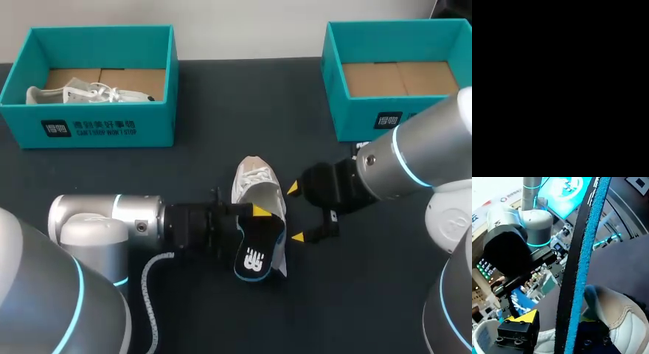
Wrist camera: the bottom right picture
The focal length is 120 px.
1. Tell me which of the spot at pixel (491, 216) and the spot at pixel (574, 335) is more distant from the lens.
the spot at pixel (491, 216)
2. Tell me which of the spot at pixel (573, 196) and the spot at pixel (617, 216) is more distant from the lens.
the spot at pixel (617, 216)
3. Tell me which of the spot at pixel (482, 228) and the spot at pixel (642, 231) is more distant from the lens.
the spot at pixel (482, 228)
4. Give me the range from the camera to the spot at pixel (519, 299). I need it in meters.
1.27 m
